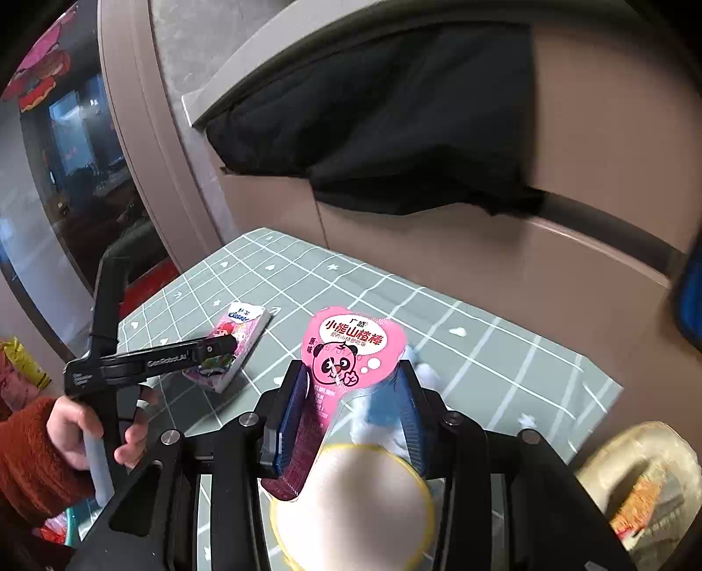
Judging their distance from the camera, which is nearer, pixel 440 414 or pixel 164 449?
pixel 164 449

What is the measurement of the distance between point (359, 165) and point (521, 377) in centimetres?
24.6

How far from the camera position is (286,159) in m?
0.338

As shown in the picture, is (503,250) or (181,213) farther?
(181,213)

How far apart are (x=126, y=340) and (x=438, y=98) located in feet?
1.661

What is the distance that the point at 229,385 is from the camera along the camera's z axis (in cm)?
24.2

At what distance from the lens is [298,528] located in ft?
0.408

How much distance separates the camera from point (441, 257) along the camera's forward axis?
26.9 centimetres

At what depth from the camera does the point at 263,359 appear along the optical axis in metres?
0.261

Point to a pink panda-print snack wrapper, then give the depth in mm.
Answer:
[351, 347], 117 mm

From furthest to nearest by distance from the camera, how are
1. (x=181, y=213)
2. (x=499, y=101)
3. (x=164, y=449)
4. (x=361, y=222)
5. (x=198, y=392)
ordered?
1. (x=181, y=213)
2. (x=361, y=222)
3. (x=198, y=392)
4. (x=499, y=101)
5. (x=164, y=449)

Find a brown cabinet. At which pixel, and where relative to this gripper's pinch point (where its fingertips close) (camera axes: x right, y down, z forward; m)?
(483,272), offset (0.128, -0.061, 0.108)

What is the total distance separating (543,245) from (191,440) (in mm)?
249

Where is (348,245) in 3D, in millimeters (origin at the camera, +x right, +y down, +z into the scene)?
(-2, -76, 389)

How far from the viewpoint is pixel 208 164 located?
2.099ft

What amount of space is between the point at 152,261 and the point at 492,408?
1.333m

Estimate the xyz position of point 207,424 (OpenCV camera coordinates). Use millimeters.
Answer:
(-134, 118, 210)

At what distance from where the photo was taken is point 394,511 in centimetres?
12.7

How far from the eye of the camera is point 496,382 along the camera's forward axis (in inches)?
7.62

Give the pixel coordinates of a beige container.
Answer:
(650, 479)
